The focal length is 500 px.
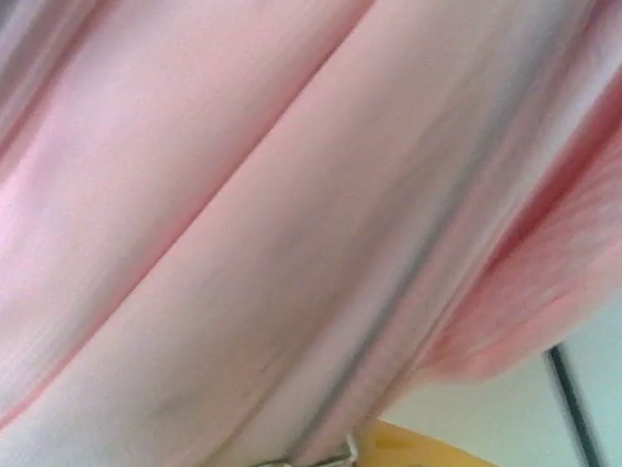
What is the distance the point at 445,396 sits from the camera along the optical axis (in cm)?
11.3

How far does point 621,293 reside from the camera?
4.21 inches

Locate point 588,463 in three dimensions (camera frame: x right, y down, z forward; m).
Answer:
(0.060, 0.050, 0.103)

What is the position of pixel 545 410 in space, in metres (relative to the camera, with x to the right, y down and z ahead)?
(0.052, 0.039, 0.107)

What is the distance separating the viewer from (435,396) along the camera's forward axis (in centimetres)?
11.4

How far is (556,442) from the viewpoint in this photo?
105 millimetres

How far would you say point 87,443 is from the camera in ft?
0.23

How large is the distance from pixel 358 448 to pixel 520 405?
0.06 m

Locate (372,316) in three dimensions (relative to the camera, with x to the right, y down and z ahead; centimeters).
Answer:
(0.9, 1.2, 7.4)

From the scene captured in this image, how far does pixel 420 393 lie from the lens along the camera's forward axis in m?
0.12

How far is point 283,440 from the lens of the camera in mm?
73

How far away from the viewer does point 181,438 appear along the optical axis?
0.233 feet

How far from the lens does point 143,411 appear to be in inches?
2.79
